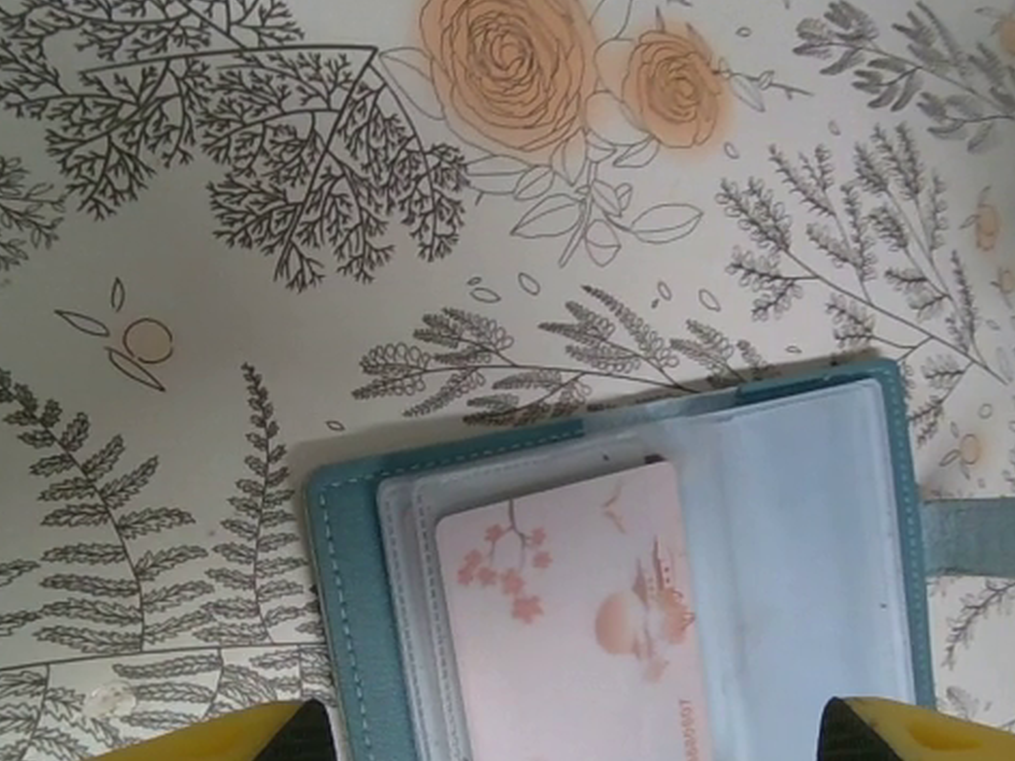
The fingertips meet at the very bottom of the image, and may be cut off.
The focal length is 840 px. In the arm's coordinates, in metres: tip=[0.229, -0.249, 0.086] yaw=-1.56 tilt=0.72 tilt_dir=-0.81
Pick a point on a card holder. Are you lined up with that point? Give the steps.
Card holder: at (349, 626)
Where the gripper would land if it went straight down: (382, 636)
Gap right in the picture ≈ -0.005 m
Gap up in the picture ≈ 0.002 m
Picture right, in the arm's axes = (cos(yaw), sin(yaw)) = (cos(-1.56), sin(-1.56)) = (0.011, -1.000)
Picture up, in the arm's axes = (-sin(yaw), cos(yaw)) = (1.000, 0.011)
Move = gap right * picture right + gap up * picture up = -0.005 * (0.011, -1.000) + 0.002 * (1.000, 0.011) = (0.002, 0.005) m
New position = tip + move = (0.229, -0.249) + (0.002, 0.005) = (0.231, -0.244) m
Distance to move = sqrt(0.002^2 + 0.005^2) = 0.005 m
Lined up (within 0.02 m)? 0.005 < 0.02, so yes
